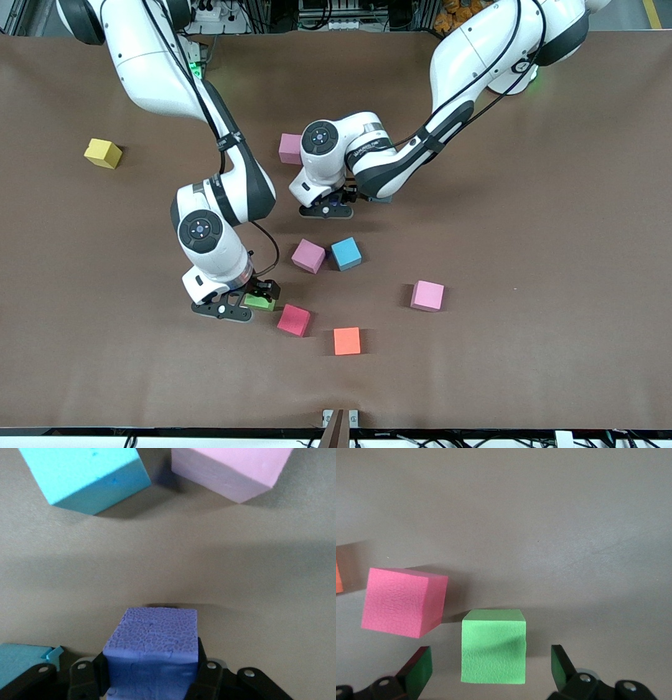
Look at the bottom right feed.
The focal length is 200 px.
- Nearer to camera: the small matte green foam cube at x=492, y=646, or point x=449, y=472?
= small matte green foam cube at x=492, y=646
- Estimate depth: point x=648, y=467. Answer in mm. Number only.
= 243
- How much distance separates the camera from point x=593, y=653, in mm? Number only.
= 245
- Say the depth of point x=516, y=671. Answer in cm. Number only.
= 19.0
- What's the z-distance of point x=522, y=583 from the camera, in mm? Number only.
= 249
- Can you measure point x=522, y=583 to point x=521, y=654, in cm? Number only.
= 8.7
